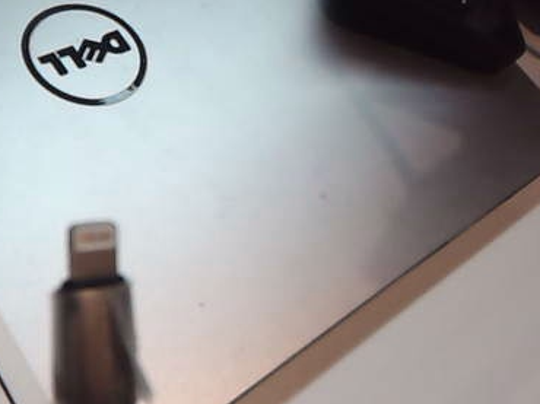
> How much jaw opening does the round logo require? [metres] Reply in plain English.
The true width of the round logo is 0.039 metres.
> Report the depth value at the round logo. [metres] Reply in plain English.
The round logo has a depth from the camera of 0.214 metres.
